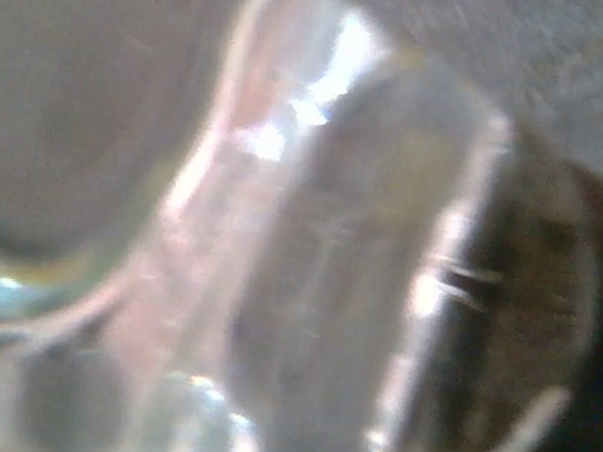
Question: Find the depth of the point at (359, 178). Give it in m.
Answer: 0.138 m

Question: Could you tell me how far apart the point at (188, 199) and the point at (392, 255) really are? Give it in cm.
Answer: 7.0 cm

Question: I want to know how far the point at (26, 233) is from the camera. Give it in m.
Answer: 0.211 m

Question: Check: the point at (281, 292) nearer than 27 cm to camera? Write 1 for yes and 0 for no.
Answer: 1

